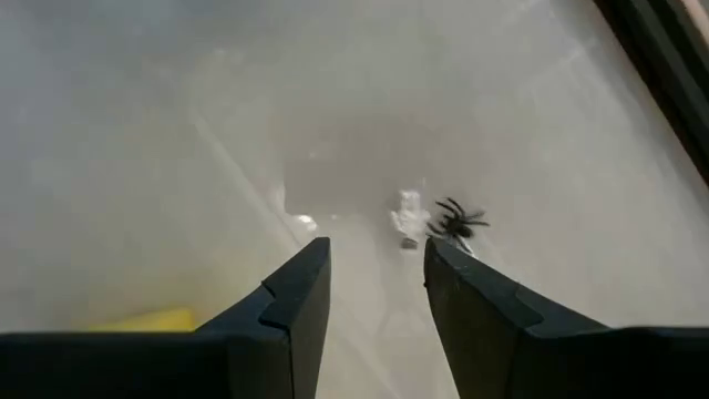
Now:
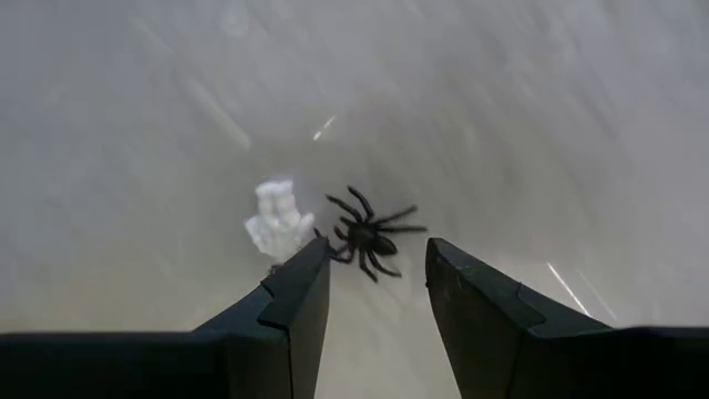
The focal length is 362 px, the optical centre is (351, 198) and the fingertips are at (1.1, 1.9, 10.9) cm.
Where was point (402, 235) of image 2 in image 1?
[476, 226]
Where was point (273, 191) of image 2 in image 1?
[411, 195]
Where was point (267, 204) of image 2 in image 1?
[406, 203]
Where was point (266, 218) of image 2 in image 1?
[405, 211]
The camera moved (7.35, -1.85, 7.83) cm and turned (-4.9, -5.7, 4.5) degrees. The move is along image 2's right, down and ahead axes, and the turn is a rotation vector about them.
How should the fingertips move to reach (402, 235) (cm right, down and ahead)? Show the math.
In image 1: (476, 226)
Lens distortion: small
Without the rotation = (476, 226) rotated by (4.9, 5.7, -4.5) degrees = (518, 184)
Parallax in x = 518 - 402 = 116 px
Pixels from centre = 518 - 351 = 167 px
Depth = (focal length * move right - pixels from centre * move ahead) / parallax = (362 * 7.35 - 167 * 7.83) / 116 = (2660.7 - 1307.61) / 116 = 1353.09 / 116 = 11.7 cm
Right of the camera = (x - centre x) * depth / focal length = (402 - 351) * 11.7 / 362 = 1.6 cm
Down from the camera = (y - centre y) * depth / focal length = (235 - 198) * 11.7 / 362 = 1.2 cm
Offset = (right, down, depth) - fingertips = (1.6, 1.2, 11.7) - (1.1, 1.9, 10.9) = (0.5, -0.7, 0.8) cm
Between the fingers? maybe
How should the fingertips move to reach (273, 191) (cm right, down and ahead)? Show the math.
In image 1: (411, 195)
Lens distortion: small
Without the rotation = (411, 195) rotated by (4.9, 5.7, -4.5) degrees = (447, 157)
Parallax in x = 447 - 273 = 174 px
Pixels from centre = 447 - 351 = 96 px
Depth = (focal length * move right - pixels from centre * move ahead) / parallax = (362 * 7.35 - 96 * 7.83) / 174 = (2660.7 - 751.68) / 174 = 1909.02 / 174 = 11.0 cm
Right of the camera = (x - centre x) * depth / focal length = (273 - 351) * 11.0 / 362 = -2.4 cm
Down from the camera = (y - centre y) * depth / focal length = (191 - 198) * 11.0 / 362 = -0.2 cm
Offset = (right, down, depth) - fingertips = (-2.4, -0.2, 11.0) - (1.1, 1.9, 10.9) = (-3.5, -2.1, 0.1) cm
Between the fingers? no
